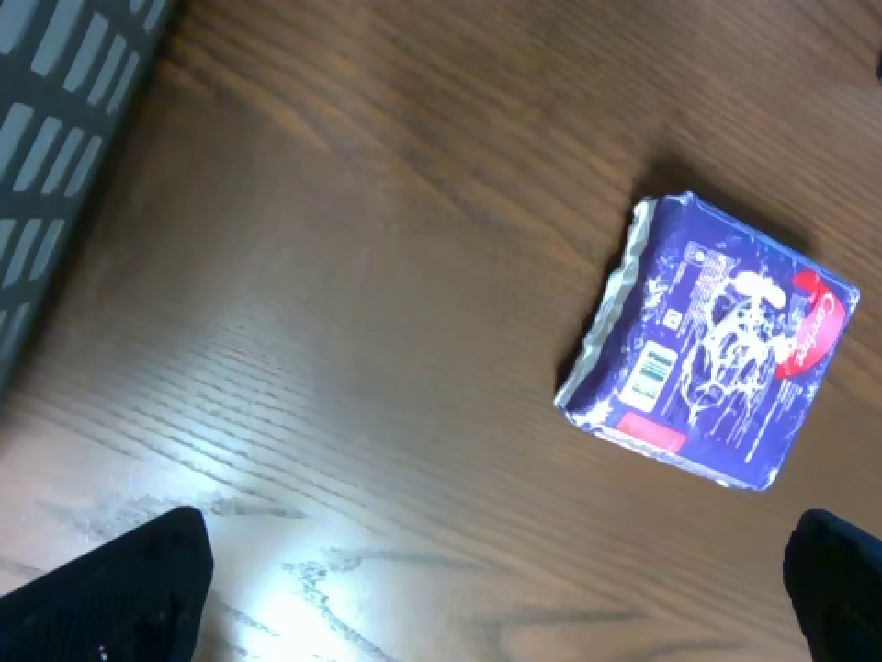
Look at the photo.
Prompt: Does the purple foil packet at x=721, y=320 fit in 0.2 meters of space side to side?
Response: Yes.

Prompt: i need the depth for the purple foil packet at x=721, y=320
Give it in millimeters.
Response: About 300 millimeters.

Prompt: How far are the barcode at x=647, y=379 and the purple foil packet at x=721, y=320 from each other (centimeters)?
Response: About 5 centimeters.

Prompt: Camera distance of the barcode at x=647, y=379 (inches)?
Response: About 12 inches.

